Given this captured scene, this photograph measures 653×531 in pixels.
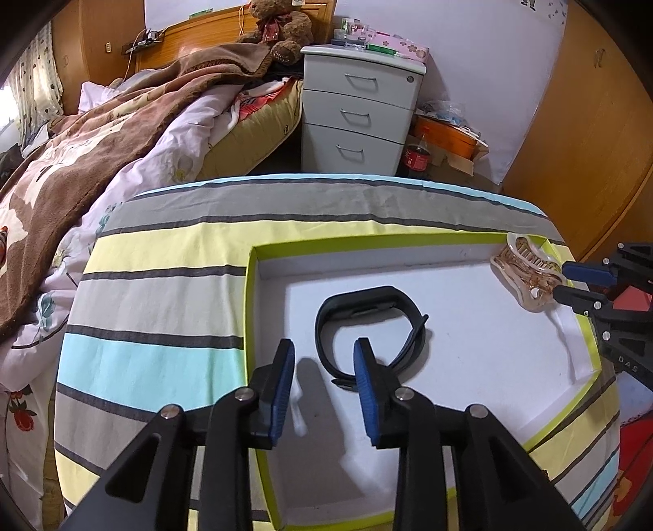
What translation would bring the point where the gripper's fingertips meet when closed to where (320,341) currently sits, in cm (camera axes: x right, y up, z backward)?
(-0.1, 0.2, -0.2)

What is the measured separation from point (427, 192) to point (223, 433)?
10.29 inches

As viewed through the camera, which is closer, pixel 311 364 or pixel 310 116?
pixel 311 364

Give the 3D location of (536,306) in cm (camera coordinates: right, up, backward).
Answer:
(19.0, -2.3, -16.3)

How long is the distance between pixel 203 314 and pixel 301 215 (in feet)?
0.360

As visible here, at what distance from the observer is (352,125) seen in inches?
29.94

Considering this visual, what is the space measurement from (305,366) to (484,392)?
0.121 metres

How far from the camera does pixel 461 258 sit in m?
0.182

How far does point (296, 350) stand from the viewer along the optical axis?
140 mm

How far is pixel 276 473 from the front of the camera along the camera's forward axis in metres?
0.101

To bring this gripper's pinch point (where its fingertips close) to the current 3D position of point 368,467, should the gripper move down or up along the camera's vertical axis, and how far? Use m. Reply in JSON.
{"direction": "down", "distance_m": 0.065}

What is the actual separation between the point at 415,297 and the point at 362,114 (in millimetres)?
803

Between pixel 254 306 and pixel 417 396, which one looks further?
pixel 254 306

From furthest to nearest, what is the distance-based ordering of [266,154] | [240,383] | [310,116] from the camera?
[310,116], [266,154], [240,383]

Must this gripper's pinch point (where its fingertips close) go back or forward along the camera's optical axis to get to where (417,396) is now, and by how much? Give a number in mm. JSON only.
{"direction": "back", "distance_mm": 54}

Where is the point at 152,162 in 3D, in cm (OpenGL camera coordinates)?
(-30.3, 21.1, -33.5)

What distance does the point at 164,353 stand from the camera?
0.431 ft

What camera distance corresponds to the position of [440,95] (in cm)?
85.1

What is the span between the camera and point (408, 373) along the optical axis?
13.6cm

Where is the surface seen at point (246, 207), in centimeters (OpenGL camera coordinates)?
(-6.5, 6.3, -20.2)

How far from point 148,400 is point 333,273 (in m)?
0.149

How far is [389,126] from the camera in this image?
0.725 metres

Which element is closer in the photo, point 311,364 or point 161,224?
point 311,364

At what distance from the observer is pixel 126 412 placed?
10.6cm

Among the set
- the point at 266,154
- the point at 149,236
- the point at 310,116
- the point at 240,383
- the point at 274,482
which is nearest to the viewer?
the point at 274,482

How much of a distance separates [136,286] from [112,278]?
33mm

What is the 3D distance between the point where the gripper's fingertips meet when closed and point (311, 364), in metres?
0.015
